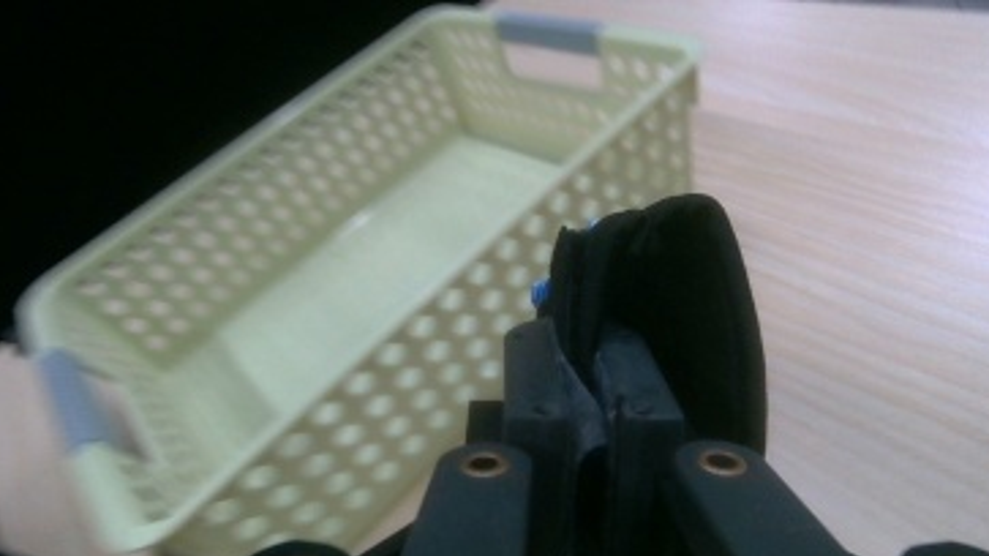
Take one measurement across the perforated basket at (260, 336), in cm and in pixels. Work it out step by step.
Actual span ≈ 28.8 cm
Edges: (79, 493), (693, 60)
Span in pixels = √((693 − 79)² + (493 − 60)²) = 751 px
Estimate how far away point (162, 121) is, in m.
0.615
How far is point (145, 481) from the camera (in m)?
0.211
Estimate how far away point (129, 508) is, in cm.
18.7
